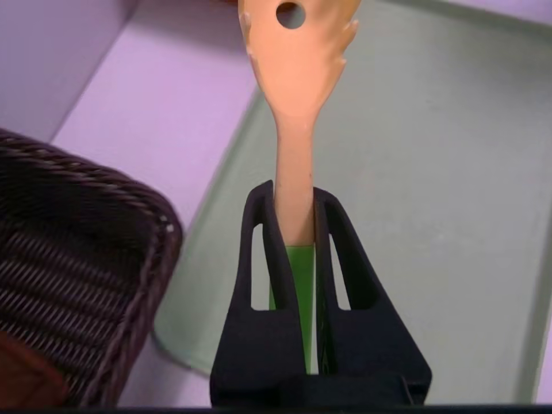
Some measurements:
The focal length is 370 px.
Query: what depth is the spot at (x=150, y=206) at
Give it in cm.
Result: It's 20.8 cm away.
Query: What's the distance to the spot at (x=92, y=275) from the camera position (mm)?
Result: It's 290 mm away.
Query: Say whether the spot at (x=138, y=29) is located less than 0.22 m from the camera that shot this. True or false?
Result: false
